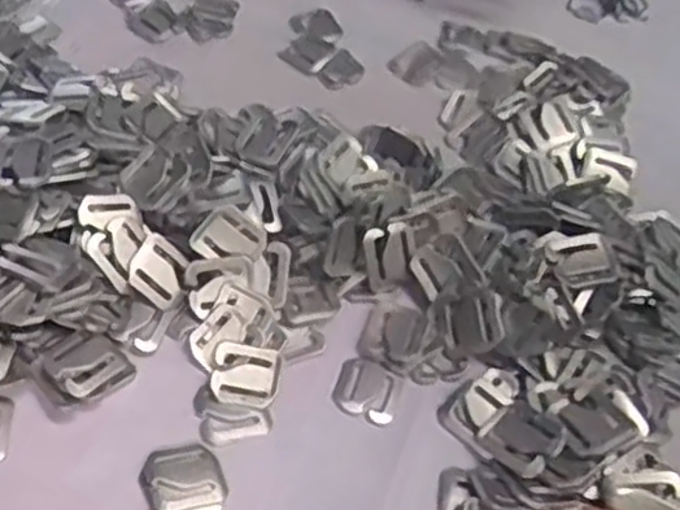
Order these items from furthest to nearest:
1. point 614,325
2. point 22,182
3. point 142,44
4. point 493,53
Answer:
1. point 493,53
2. point 142,44
3. point 614,325
4. point 22,182

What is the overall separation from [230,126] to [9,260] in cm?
19.1

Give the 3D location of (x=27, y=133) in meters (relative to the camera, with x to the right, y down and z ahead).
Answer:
(-0.185, -0.073, 0.491)

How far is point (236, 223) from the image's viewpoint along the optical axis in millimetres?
503

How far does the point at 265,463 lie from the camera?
0.460 m

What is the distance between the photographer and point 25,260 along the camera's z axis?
0.443 m

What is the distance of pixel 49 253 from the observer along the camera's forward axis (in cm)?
45.2

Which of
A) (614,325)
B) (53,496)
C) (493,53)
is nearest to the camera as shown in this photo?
(53,496)

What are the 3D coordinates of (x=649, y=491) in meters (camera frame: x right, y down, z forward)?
(0.159, 0.124, 0.480)

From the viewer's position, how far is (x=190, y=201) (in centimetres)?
51.3

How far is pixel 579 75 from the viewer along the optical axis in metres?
0.672

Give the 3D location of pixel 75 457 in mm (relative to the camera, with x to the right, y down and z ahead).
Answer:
(-139, 107, 436)

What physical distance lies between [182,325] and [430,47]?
0.334 meters

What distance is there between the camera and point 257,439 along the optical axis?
46.7cm

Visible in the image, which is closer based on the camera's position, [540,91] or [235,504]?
[235,504]

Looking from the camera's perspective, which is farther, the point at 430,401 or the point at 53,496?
the point at 430,401

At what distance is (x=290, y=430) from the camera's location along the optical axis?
47.6 cm

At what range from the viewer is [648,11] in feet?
2.658

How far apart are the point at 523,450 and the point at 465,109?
0.921 feet

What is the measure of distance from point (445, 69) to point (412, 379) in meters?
0.293

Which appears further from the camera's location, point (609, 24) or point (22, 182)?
point (609, 24)

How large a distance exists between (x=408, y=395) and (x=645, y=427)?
0.124 meters

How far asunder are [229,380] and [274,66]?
28.9 cm
